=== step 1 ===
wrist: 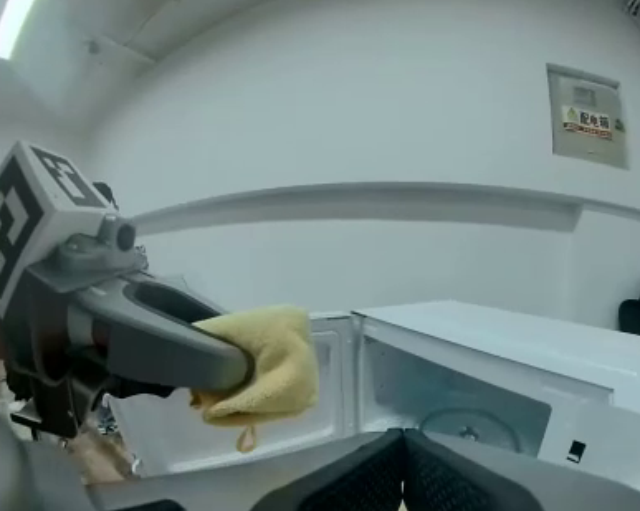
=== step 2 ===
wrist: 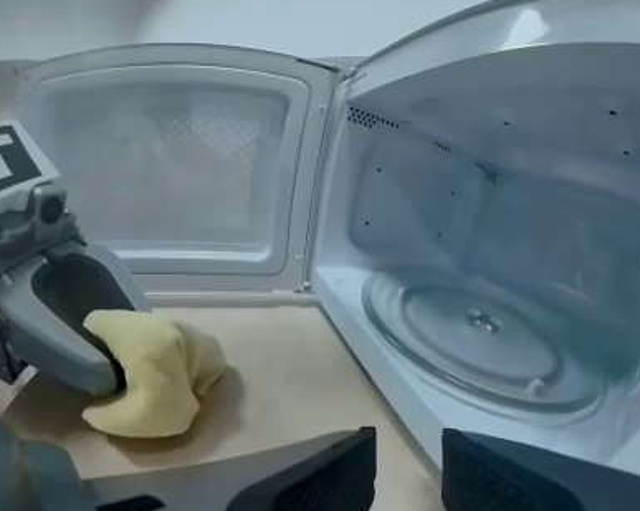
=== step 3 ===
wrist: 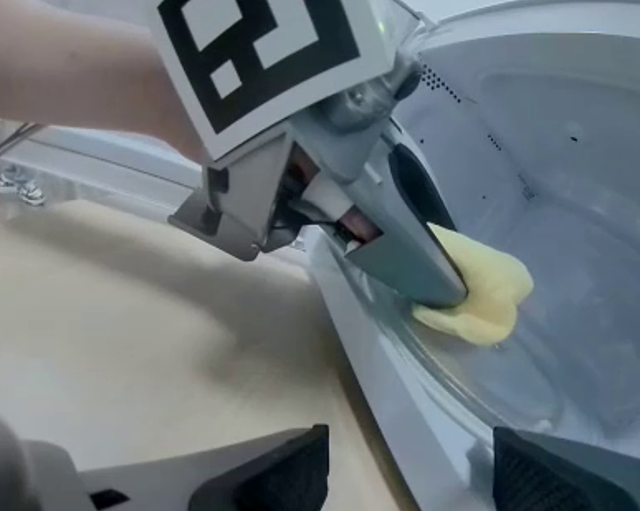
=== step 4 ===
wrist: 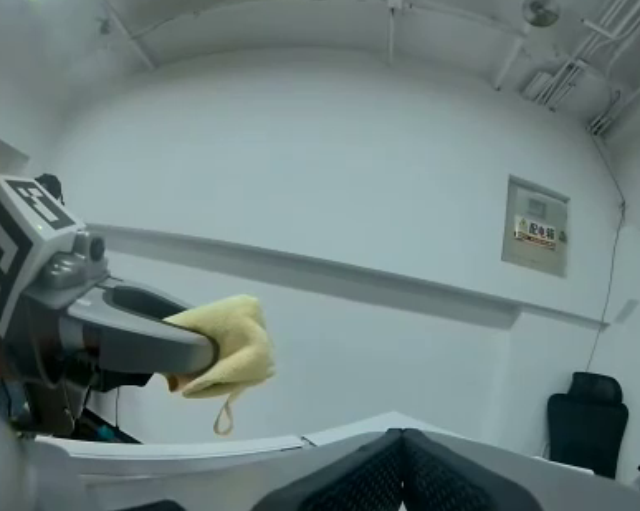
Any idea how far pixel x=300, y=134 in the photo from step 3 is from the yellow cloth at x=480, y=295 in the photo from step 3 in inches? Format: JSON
{"value_in": 4.9}
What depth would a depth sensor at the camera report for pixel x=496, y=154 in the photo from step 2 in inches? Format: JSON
{"value_in": 10.3}
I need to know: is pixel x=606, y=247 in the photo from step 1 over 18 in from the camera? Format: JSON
{"value": true}
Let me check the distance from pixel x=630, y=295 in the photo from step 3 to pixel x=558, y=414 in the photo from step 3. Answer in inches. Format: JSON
{"value_in": 7.2}
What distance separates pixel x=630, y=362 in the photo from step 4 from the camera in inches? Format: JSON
{"value_in": 22.4}
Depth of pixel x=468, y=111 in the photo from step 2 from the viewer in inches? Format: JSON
{"value_in": 8.0}
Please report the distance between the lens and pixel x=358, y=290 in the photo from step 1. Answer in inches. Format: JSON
{"value_in": 53.1}
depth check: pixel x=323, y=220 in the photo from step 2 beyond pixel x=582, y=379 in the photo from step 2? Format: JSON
{"value": true}
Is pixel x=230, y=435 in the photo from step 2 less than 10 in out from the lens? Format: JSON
{"value": true}
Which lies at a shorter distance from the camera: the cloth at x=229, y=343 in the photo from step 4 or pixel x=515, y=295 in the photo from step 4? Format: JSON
{"value": "cloth at x=229, y=343 in the photo from step 4"}
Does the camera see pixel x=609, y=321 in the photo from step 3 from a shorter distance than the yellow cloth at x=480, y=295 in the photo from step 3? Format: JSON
{"value": false}
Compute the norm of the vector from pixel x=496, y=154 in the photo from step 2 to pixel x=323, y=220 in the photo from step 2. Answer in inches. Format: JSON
{"value_in": 9.2}
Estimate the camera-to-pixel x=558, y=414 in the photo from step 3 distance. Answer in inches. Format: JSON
{"value_in": 4.0}
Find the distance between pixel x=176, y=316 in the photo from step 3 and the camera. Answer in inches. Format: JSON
{"value_in": 6.0}
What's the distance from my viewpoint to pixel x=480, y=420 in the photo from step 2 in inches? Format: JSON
{"value_in": 3.7}
